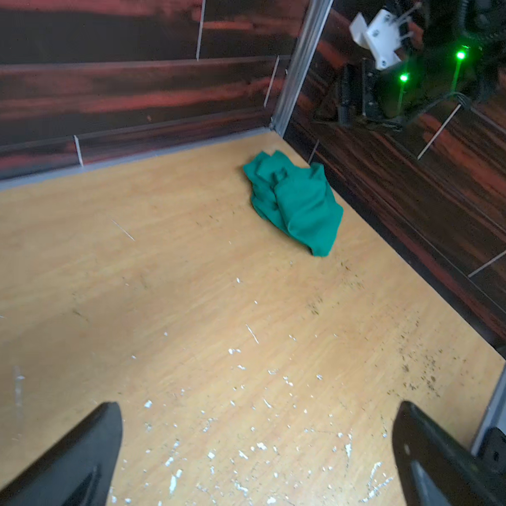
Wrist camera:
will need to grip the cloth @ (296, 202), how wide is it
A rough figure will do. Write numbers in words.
Twenty-three centimetres.
